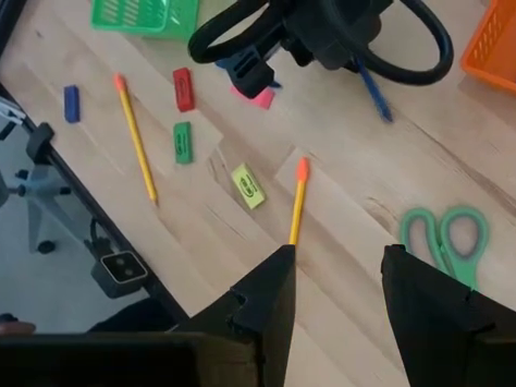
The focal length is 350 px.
In the image, the sideways direction toward the scissors at (456, 263) for the gripper is right.
If the red eraser at (183, 75) were picked up and set down at the scissors at (456, 263), it would have traveled across the image to the right.
The vertical direction in the picture that takes the scissors at (456, 263) to the red eraser at (183, 75) is up.
